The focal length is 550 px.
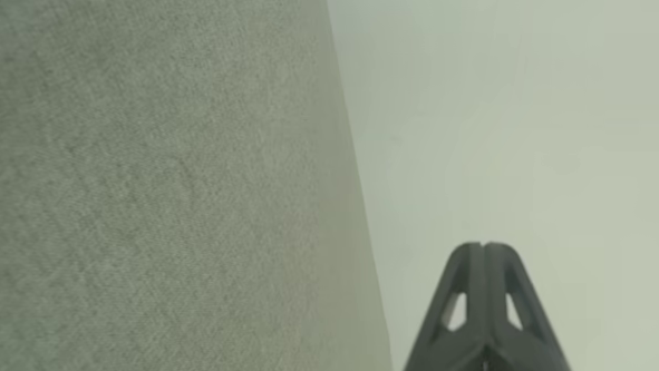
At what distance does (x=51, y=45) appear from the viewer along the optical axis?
0.578 feet

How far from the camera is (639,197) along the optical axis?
1.661ft

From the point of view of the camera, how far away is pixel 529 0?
1.554ft

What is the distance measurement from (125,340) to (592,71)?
447 mm

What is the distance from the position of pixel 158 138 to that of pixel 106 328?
0.069 metres

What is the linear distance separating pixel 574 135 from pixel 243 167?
1.176ft

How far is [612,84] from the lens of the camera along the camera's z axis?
1.553 feet

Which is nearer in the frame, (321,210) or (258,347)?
(258,347)

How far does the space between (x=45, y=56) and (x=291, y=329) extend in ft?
0.674

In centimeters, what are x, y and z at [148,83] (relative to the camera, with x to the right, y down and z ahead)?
(-6.1, -3.5, 21.4)

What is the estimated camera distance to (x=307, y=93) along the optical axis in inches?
14.66

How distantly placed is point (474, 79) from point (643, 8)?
0.164 meters

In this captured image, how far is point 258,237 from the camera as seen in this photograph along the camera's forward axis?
29.2 centimetres

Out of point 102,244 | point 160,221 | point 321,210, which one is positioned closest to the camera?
point 102,244

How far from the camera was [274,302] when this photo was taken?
0.306 m

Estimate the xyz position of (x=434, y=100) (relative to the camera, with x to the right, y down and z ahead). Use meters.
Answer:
(0.103, -0.084, 0.535)

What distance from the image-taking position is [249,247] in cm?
28.1

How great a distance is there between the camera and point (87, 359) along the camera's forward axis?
0.601 feet

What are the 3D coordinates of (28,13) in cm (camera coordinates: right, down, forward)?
(-7.8, -4.5, 16.9)

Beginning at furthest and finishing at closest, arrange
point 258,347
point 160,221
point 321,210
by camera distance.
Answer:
1. point 321,210
2. point 258,347
3. point 160,221

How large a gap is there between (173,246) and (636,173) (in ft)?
1.501

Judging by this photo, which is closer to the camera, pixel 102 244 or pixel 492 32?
pixel 102 244

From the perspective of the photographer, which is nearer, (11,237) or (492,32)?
(11,237)
